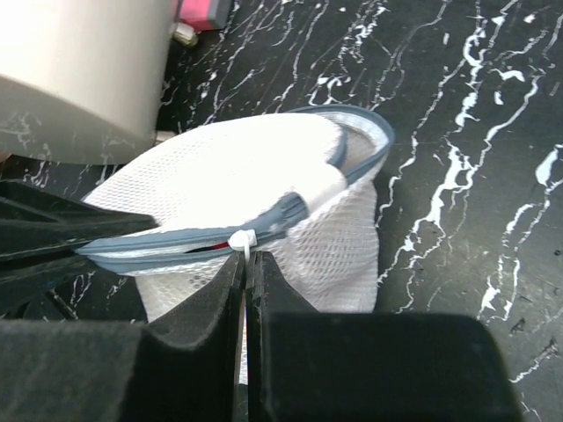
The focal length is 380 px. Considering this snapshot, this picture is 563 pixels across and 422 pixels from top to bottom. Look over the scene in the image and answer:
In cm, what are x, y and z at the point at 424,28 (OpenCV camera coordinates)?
(12.2, -15.6, 33.0)

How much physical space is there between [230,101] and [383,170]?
0.17 metres

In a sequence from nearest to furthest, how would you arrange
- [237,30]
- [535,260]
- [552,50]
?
[535,260] < [552,50] < [237,30]

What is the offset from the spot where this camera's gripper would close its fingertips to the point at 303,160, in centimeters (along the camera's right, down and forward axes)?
(2.3, -4.3, 3.4)

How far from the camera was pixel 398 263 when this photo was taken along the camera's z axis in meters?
0.30

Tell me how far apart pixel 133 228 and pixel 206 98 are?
0.867ft

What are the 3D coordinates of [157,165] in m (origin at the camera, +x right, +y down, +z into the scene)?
(-0.067, -0.024, 0.205)

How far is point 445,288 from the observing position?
282 millimetres

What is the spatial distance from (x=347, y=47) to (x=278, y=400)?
369 mm

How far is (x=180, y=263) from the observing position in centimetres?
15.9

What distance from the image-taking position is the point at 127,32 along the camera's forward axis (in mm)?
294

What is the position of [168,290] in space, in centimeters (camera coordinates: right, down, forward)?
(-5.7, 4.0, 18.9)

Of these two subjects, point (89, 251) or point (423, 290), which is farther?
point (423, 290)

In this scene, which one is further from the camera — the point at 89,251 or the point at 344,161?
the point at 344,161

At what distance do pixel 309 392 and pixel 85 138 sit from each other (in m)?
0.35

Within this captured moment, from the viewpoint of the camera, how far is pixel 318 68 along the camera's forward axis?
1.185 feet

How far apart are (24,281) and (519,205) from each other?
0.994 ft

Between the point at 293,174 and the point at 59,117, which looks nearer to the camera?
the point at 293,174

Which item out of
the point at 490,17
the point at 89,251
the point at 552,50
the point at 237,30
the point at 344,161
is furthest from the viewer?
the point at 237,30

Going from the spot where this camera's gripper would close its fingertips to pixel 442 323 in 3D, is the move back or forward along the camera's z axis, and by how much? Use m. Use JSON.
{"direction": "back", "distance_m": 0.114}

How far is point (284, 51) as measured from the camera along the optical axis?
0.38 metres

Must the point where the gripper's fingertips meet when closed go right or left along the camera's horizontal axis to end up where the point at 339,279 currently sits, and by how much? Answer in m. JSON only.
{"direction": "right", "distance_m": 0.043}

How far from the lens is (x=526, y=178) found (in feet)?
0.91

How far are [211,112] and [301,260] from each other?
27.3cm

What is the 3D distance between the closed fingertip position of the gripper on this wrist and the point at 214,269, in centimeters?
2.3

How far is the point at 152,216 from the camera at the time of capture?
7.13 inches

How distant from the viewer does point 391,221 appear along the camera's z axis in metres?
0.31
